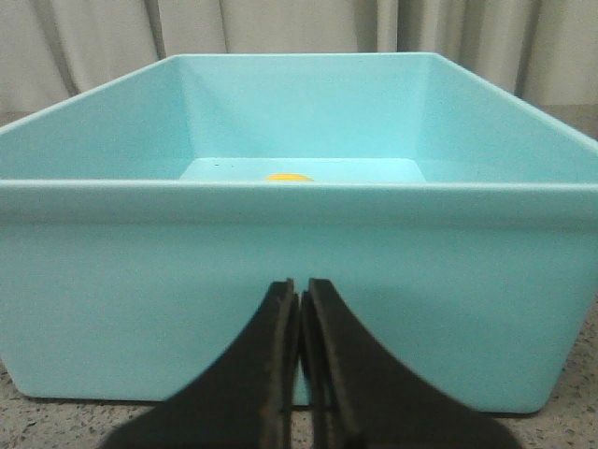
Let me know the depth of point (428,293). Use meters. Just the number. 0.152
Check: point (171,141) nearer than 0.23 m to camera? Answer yes or no. No.
Depth of point (434,164) from the viewer in meters? Just the number. 0.372
How far is point (511,62) from me, looking through this camera in meters? Just the number. 0.644
